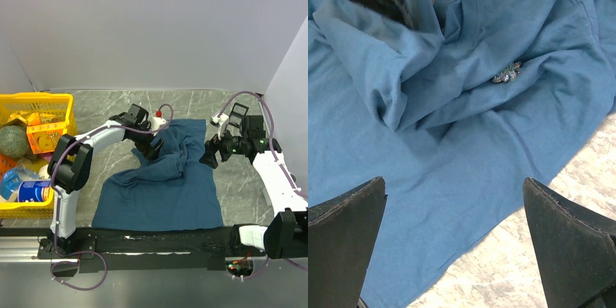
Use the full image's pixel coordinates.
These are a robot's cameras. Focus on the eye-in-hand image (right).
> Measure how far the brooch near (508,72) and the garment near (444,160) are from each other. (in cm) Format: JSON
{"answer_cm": 12.9}
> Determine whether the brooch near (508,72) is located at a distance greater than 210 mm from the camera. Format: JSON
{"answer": true}
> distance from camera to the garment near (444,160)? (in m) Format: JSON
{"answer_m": 0.318}
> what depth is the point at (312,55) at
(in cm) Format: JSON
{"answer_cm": 35.7}
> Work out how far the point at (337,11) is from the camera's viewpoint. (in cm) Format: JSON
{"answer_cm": 29.9}
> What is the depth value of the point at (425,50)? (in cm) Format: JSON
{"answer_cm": 24.4}
